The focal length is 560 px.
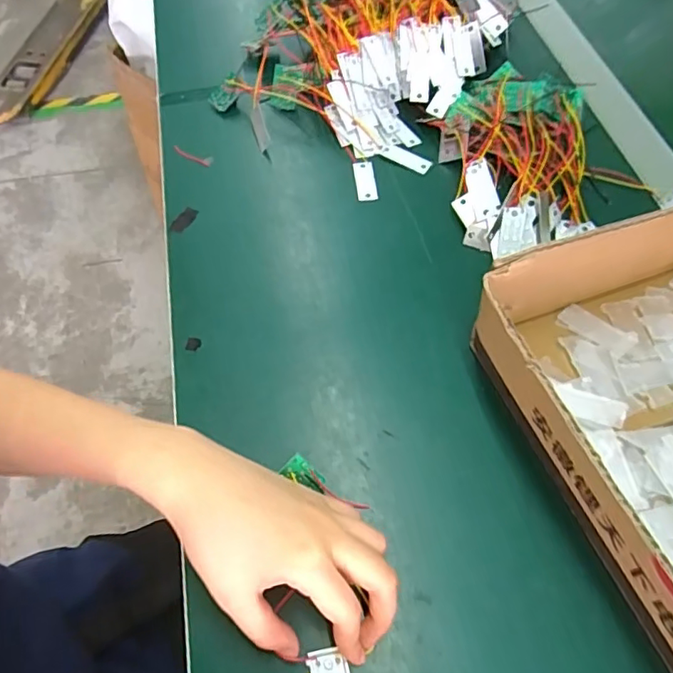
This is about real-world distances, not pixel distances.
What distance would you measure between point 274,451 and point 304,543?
0.340ft

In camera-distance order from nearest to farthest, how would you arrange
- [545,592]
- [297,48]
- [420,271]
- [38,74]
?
[545,592], [420,271], [297,48], [38,74]

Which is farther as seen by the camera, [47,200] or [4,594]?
[47,200]

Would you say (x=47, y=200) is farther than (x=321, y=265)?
Yes

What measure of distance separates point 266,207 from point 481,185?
176 millimetres

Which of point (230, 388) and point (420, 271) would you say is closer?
point (230, 388)

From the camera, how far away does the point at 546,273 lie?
1.158 ft

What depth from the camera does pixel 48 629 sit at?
342mm

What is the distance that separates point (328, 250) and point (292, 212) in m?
0.05

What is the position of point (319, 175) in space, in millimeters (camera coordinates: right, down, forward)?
(-16, -141, 494)

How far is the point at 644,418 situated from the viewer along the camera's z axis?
1.152 feet

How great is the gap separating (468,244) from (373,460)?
195mm

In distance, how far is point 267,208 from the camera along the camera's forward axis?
47.3cm

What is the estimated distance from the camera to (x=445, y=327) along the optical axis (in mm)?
405

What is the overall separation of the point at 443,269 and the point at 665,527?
221 mm

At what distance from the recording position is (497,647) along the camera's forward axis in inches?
11.68

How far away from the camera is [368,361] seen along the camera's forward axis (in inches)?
15.40

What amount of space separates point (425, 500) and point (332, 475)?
0.06 meters

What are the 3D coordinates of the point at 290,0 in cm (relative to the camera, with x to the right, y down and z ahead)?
(-4.4, -31.1, 52.5)

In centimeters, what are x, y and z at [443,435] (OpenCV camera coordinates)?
(6.7, 6.3, 35.7)

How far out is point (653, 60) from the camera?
77.9 cm

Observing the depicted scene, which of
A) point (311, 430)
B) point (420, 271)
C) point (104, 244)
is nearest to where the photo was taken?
point (311, 430)

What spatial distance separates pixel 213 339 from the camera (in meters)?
0.40
